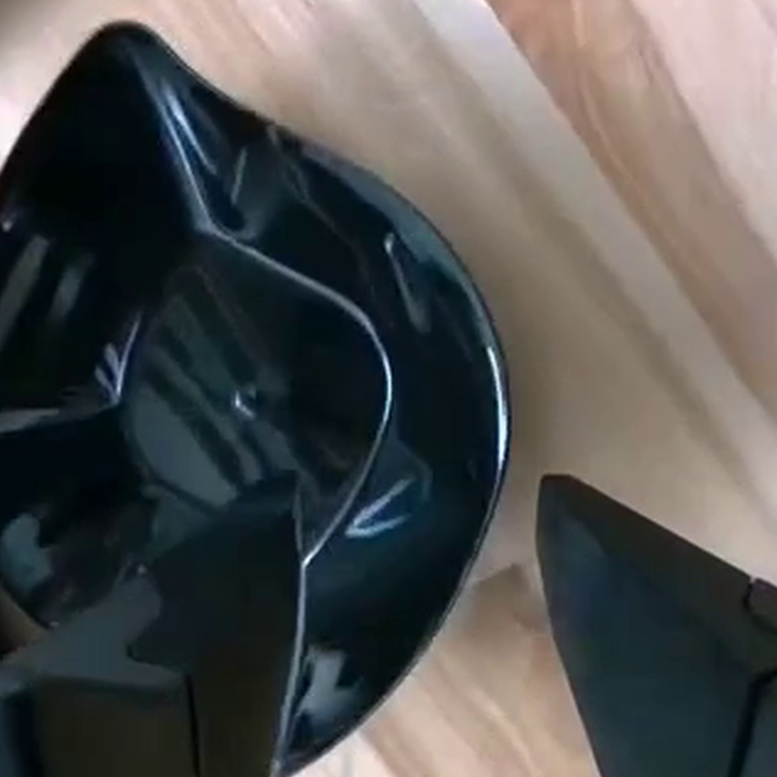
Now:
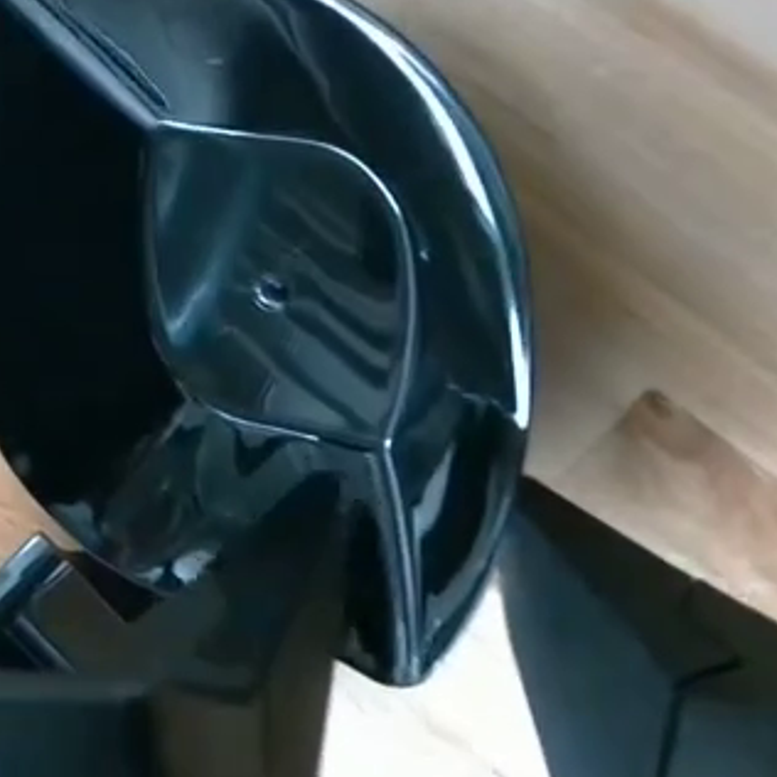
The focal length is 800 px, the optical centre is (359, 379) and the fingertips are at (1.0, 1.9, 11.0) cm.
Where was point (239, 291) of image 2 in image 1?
[219, 389]
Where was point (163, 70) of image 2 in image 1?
[240, 199]
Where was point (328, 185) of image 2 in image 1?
[335, 335]
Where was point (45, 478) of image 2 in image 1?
out of view
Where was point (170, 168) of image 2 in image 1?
[204, 268]
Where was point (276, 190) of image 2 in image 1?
[288, 321]
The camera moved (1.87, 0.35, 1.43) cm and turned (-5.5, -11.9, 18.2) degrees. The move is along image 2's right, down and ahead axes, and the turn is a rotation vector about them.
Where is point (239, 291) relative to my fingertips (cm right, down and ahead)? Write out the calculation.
Match in image 1: (219, 389)
Lens distortion: small
With the camera's turn undone = (219, 389) rotated by (5.5, 11.9, -18.2) degrees = (382, 330)
Parallax in x = 382 - 239 = 143 px
Pixels from centre = 382 - 359 = 23 px
Depth = (focal length · move right - pixels from centre · move ahead) / parallax = (800 · 1.87 - 23 · 1.43) / 143 = (1496 - 32.89) / 143 = 1463.11 / 143 = 10.2 cm
Right of the camera = (x - centre x) · depth / focal length = (239 - 359) · 10.2 / 800 = -1.5 cm
Down from the camera = (y - centre y) · depth / focal length = (291 - 379) · 10.2 / 800 = -1.1 cm
Offset = (right, down, depth) - fingertips = (-1.5, -1.1, 10.2) - (1.0, 1.9, 11.0) = (-2.5, -3.0, -0.8) cm
Would the fingertips close on that exact spot? no
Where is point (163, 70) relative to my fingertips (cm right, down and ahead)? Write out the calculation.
Match in image 1: (240, 199)
Lens distortion: small
With the camera's turn undone = (240, 199) rotated by (5.5, 11.9, -18.2) degrees = (341, 142)
Parallax in x = 341 - 163 = 178 px
Pixels from centre = 341 - 359 = -18 px
Depth = (focal length · move right - pixels from centre · move ahead) / parallax = (800 · 1.87 - (-18) · 1.43) / 178 = (1496 - (-25.74)) / 178 = 1521.74 / 178 = 8.5 cm
Right of the camera = (x - centre x) · depth / focal length = (163 - 359) · 8.5 / 800 = -2.1 cm
Down from the camera = (y - centre y) · depth / focal length = (70 - 379) · 8.5 / 800 = -3.3 cm
Offset = (right, down, depth) - fingertips = (-2.1, -3.3, 8.5) - (1.0, 1.9, 11.0) = (-3.1, -5.2, -2.5) cm
Would the fingertips close on that exact spot? no
